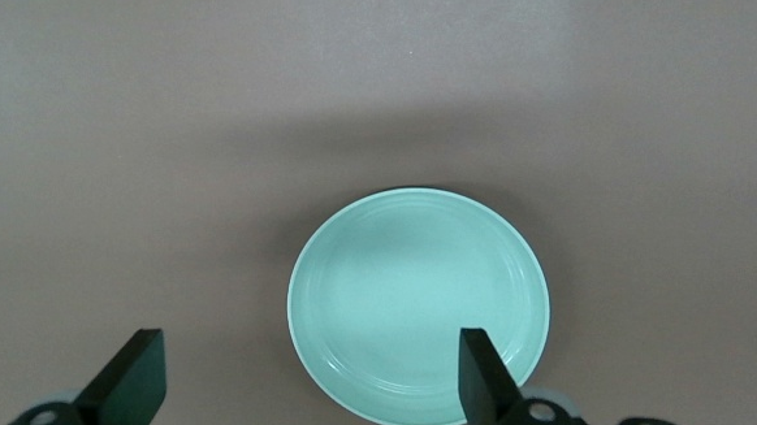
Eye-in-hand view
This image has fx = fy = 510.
The left/right gap between the gripper fingers and the green plate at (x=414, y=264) measures 6.5 cm to the right.
Only counting the approach direction, the green plate is forward of the fingertip plane by 23.0 cm.
